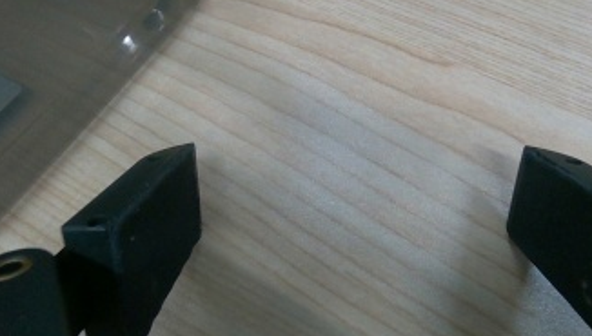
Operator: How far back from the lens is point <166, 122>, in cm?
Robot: 11.8 cm
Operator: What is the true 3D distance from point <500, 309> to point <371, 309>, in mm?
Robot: 30 mm
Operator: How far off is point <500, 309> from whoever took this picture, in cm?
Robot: 9.1 cm
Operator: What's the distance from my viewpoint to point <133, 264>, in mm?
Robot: 66 mm
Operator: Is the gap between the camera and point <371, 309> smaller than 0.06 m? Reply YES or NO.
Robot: NO
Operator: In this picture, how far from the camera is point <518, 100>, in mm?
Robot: 115 mm
